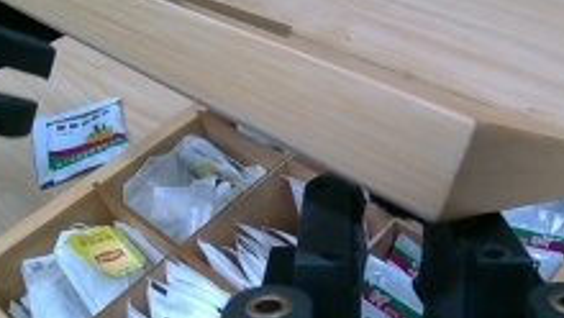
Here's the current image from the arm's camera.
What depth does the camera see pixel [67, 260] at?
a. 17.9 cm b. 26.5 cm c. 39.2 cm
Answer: b
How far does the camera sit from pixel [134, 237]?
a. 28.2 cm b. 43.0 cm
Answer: a
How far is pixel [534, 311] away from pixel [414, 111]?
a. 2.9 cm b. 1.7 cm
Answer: a
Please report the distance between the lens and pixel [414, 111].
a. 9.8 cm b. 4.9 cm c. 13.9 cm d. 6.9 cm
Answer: d
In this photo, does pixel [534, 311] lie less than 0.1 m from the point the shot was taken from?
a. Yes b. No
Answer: a
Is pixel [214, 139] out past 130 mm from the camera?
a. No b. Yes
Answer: b
